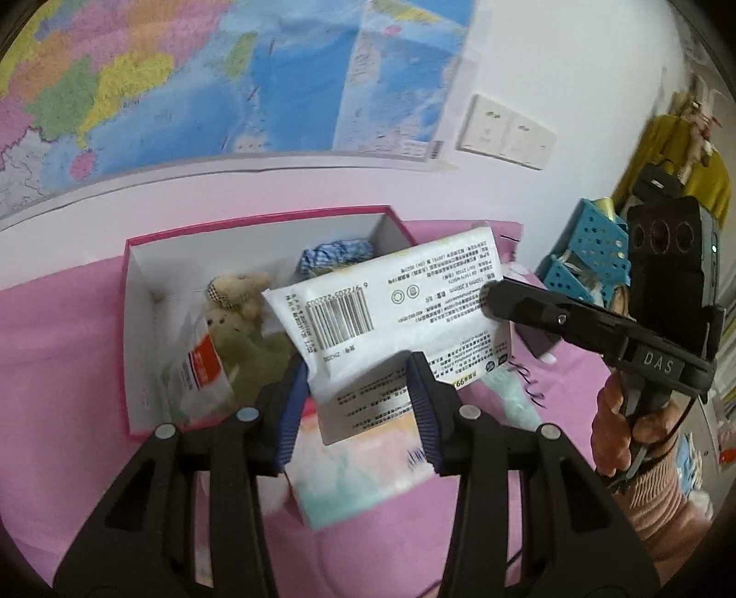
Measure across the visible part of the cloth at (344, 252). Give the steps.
True size ≈ 9.0 cm
Endpoints: (299, 266), (371, 244)
Apparent size = √((371 − 299)² + (266 − 244)²) = 75 px
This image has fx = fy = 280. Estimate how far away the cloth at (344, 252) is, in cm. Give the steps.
Depth = focal length × true size ÷ apparent size = 280 × 9.0 ÷ 75 = 33.6 cm
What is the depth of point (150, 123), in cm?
17.1
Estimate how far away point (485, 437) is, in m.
0.064
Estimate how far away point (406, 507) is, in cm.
19.5
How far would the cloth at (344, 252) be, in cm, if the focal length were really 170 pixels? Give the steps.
Depth = focal length × true size ÷ apparent size = 170 × 9.0 ÷ 75 = 20.4 cm
